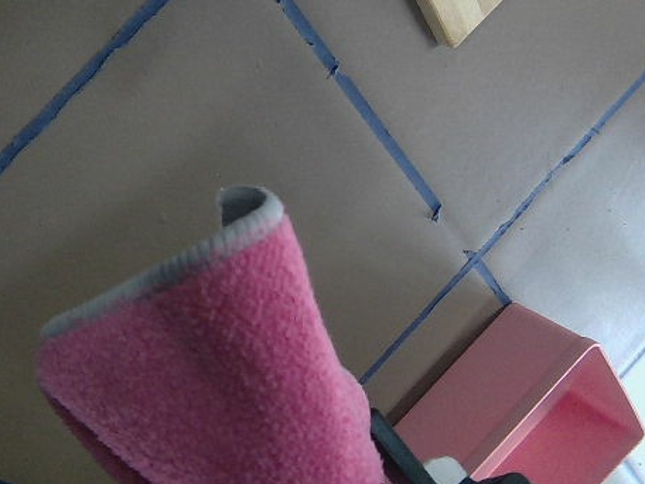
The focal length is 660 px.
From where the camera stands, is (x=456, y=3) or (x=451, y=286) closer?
(x=456, y=3)

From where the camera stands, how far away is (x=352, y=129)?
510 mm

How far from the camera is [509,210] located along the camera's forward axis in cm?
65.0

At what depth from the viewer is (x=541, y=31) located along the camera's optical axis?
570 millimetres

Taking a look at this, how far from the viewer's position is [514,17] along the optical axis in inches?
21.52

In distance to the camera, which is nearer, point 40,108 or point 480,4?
point 40,108

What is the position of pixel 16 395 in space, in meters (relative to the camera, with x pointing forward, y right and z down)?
(0.452, -0.215, 0.108)

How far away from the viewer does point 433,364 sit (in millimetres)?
690

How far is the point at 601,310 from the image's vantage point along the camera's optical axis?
2.700 feet

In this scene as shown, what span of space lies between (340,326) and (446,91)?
223mm

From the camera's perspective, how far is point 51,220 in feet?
1.35

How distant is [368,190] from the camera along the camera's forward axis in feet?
1.79

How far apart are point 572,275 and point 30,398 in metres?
0.57

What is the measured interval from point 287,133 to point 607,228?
0.44 meters

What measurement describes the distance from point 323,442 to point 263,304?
3.4 cm

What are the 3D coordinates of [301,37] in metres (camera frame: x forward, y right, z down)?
(0.453, -0.014, -0.142)

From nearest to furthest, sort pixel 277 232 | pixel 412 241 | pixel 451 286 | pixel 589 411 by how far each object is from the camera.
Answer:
pixel 277 232
pixel 412 241
pixel 451 286
pixel 589 411

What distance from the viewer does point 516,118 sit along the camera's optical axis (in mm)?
600

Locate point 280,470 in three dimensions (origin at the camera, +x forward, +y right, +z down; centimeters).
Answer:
(14.8, -0.9, 5.1)

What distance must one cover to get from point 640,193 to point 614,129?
0.11 metres

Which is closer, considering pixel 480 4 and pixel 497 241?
pixel 480 4

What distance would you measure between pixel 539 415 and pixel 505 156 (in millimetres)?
397

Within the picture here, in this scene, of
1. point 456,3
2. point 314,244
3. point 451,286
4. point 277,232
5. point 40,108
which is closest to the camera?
point 277,232
